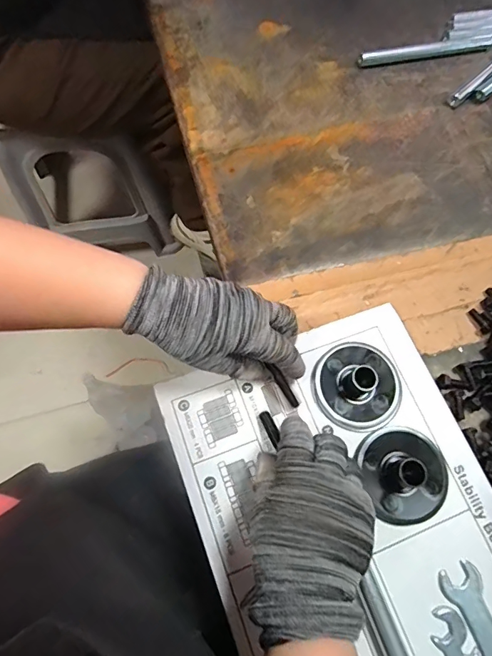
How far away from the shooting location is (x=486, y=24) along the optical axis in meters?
0.560

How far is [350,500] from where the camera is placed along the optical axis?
27.5 centimetres

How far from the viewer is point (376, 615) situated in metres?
0.317

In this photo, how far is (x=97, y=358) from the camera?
113.3cm

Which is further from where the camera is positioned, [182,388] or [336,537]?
[182,388]

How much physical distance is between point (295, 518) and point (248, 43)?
0.557 m

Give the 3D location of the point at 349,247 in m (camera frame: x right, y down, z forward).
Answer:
(0.104, -0.081, 0.434)

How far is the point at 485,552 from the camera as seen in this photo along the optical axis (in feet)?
1.097

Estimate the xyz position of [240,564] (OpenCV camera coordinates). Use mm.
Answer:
(-4, 173, 323)

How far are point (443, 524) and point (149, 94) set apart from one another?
2.263 ft

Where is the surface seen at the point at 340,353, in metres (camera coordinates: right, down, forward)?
(0.082, 0.022, 0.378)

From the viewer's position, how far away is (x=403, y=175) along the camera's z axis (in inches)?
18.52

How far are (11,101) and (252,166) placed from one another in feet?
1.570

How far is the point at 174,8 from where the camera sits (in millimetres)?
555

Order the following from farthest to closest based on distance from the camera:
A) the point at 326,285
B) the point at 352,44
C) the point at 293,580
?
the point at 352,44 → the point at 326,285 → the point at 293,580

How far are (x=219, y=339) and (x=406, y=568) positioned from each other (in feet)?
0.723

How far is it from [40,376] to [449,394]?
1.027 m

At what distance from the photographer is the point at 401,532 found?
0.335 meters

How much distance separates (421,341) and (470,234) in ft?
0.463

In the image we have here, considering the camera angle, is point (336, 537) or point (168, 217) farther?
point (168, 217)

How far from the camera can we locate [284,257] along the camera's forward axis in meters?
0.426

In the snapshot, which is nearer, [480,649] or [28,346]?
[480,649]

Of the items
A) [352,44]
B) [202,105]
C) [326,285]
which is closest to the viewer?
[326,285]
